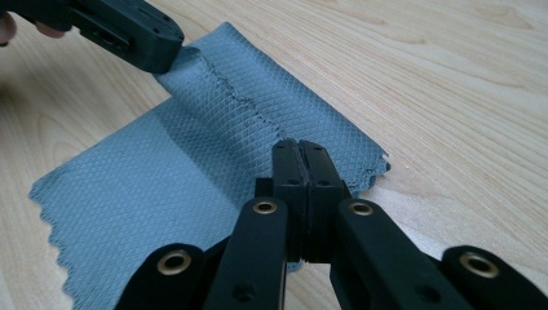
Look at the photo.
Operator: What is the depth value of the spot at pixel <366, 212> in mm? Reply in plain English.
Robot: Roughly 70mm from the viewpoint.
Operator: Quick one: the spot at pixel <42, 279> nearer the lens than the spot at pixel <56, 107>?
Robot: yes
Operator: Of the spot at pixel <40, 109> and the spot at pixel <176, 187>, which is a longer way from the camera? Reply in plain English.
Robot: The spot at pixel <40, 109>, by depth.
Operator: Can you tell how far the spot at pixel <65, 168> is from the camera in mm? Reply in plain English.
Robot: I'd say 156mm.
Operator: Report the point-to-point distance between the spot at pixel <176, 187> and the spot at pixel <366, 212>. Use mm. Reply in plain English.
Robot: approx 105mm
